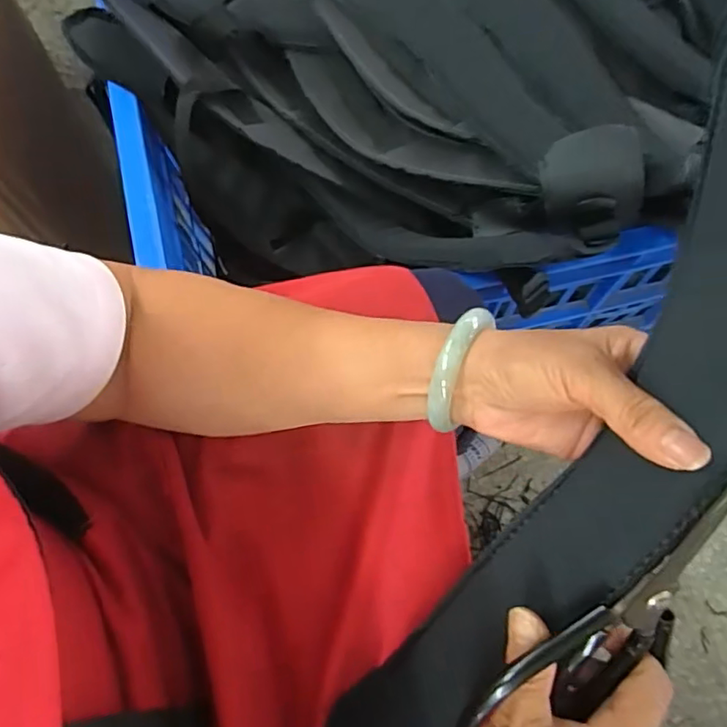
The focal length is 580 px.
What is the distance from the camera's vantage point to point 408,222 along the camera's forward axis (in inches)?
22.25

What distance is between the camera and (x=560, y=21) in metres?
0.565

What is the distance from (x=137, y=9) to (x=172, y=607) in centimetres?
51.8

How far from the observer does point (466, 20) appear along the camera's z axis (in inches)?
22.10

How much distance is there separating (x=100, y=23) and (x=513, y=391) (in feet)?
1.606

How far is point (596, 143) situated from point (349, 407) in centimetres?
25.8

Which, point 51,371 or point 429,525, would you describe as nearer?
point 51,371

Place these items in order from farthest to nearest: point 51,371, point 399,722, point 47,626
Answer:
1. point 399,722
2. point 51,371
3. point 47,626

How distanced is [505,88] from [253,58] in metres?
0.248

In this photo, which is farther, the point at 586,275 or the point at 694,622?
the point at 694,622

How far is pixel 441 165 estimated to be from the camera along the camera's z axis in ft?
1.730

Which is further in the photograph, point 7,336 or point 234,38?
point 234,38

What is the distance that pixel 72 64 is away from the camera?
1094 millimetres

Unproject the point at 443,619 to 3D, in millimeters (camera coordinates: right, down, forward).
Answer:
(45, 142, 315)

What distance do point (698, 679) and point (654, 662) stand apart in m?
0.596

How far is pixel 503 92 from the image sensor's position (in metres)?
0.528

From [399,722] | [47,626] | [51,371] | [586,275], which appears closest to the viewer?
[47,626]

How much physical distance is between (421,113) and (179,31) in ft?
0.798

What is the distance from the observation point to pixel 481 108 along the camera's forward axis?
1.739 feet

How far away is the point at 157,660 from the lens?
0.325 m

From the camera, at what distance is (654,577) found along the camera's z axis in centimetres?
24.1

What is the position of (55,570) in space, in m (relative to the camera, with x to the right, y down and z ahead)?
(-0.155, 0.105, 0.297)

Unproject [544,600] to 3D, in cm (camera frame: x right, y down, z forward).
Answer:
(8.7, 11.4, 27.3)
